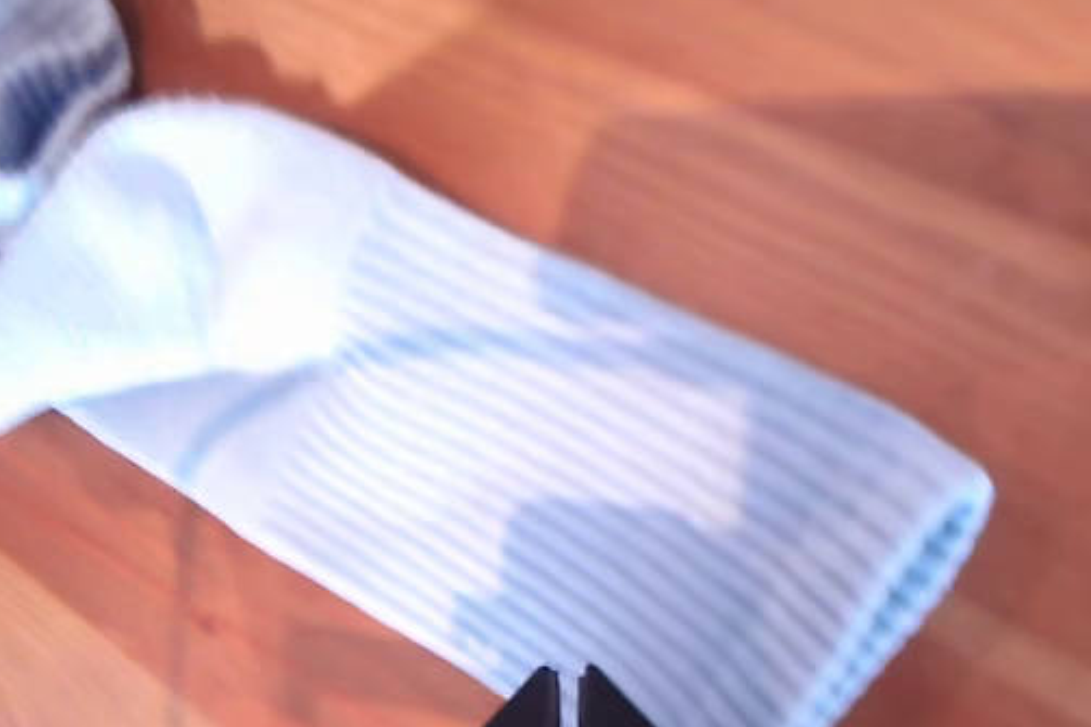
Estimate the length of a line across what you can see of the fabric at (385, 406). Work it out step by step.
Physical size ≈ 15.1 cm
Edges: (22, 226), (889, 655)
Apparent size = √((889 - 22)² + (655 - 226)²) = 967 px
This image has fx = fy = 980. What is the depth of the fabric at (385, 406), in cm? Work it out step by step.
Depth = focal length × physical size / apparent size = 980 × 15.1 / 967 = 15.3 cm
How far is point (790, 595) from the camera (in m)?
0.132
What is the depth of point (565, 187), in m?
0.149
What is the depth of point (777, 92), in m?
0.134
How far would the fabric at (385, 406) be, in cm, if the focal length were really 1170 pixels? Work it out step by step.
Depth = focal length × physical size / apparent size = 1170 × 15.1 / 967 = 18.3 cm
